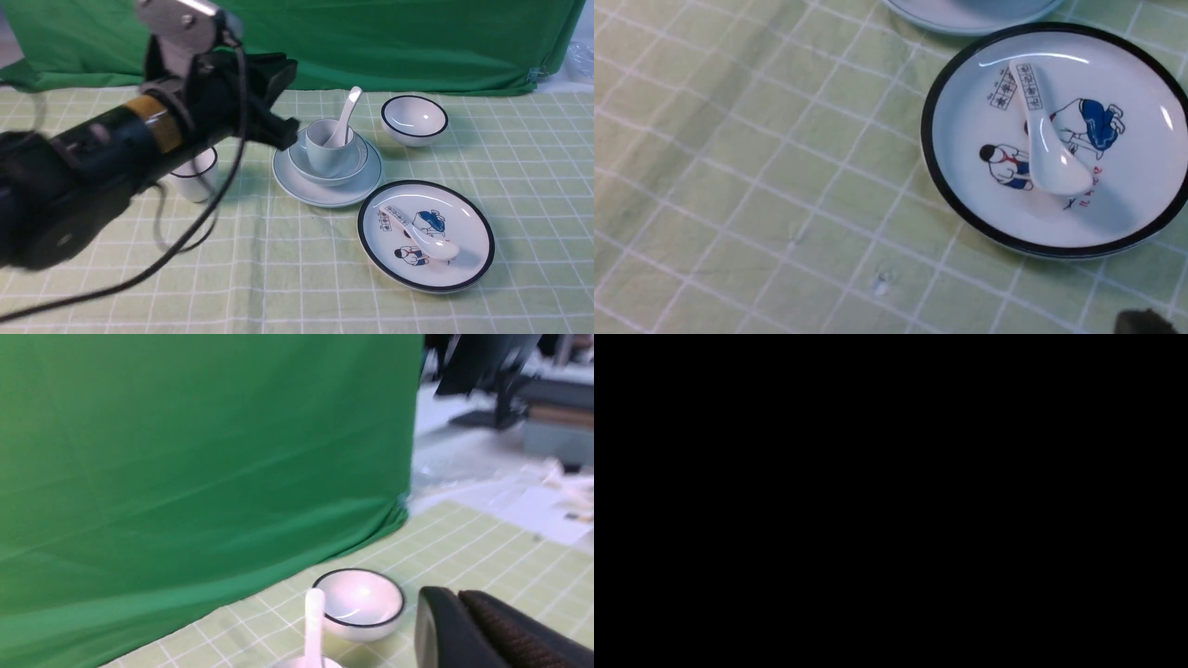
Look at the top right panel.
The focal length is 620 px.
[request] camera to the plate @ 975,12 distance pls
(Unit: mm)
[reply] 489 mm
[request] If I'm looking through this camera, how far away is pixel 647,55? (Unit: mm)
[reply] 509 mm
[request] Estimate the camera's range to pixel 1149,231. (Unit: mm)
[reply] 379 mm
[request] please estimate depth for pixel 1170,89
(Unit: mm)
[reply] 430 mm
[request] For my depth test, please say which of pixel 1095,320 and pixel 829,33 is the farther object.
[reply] Pixel 829,33
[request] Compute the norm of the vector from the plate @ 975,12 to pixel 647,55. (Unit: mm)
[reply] 256 mm
